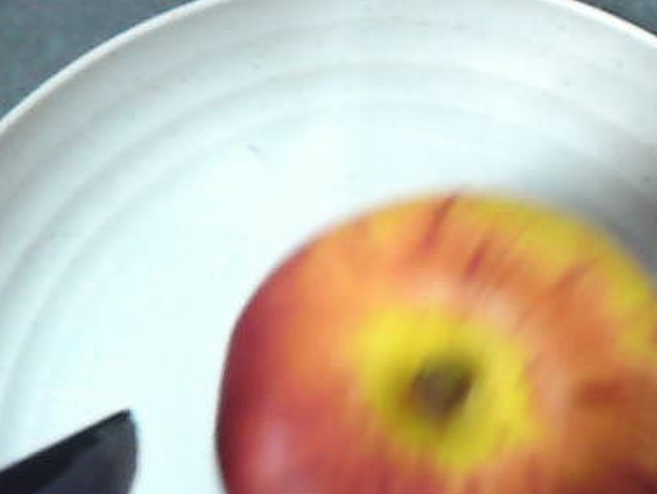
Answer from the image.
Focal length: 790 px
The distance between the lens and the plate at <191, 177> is 6.9 inches.
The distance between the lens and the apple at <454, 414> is 3.8 inches.
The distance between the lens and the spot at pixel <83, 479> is 3.8 inches.
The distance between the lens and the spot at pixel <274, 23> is 6.4 inches.
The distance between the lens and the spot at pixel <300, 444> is 3.9 inches.
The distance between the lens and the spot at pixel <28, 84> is 7.5 inches.
